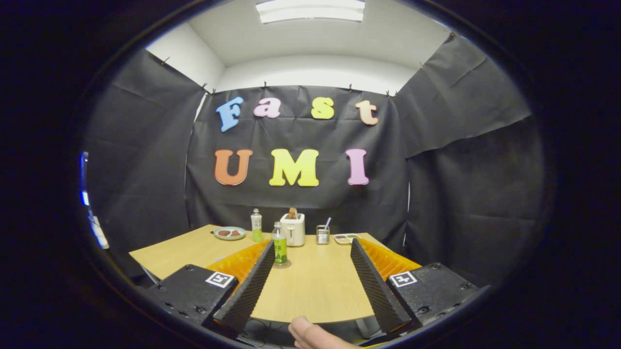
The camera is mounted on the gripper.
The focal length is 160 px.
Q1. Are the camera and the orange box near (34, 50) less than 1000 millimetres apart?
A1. I can't tell, because I don't see any orange box.

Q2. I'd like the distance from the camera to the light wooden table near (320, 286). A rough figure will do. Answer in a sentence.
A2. The scene depth at the light wooden table near (320, 286) is 371 millimetres.

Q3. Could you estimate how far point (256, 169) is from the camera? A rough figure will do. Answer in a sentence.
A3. Point (256, 169) has a depth from the camera of 1048 millimetres.

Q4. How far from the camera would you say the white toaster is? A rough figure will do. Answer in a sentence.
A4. Relative to the camera, the white toaster sits at a depth of 741 millimetres.

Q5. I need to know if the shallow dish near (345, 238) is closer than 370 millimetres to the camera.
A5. nope

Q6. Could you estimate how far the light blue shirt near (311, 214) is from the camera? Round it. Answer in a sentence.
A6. I don't see a light blue shirt.

